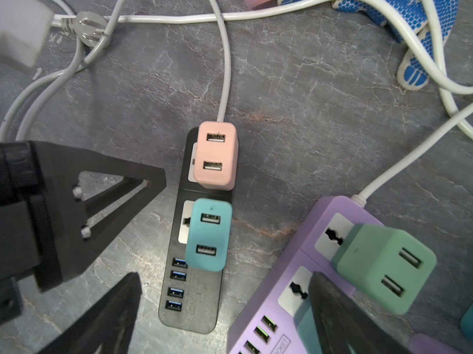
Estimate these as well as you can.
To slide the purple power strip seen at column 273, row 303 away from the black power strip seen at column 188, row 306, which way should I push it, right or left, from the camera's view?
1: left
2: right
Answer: 2
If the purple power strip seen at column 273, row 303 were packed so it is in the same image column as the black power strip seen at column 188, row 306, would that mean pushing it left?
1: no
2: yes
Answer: 2
